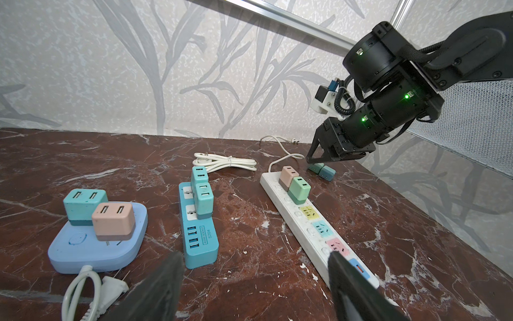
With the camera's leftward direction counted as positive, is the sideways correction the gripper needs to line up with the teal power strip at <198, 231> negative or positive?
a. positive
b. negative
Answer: a
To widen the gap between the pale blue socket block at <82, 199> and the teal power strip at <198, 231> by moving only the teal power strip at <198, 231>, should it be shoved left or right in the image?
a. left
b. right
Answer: b
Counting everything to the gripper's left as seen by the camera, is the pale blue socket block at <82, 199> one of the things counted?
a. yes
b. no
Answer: a
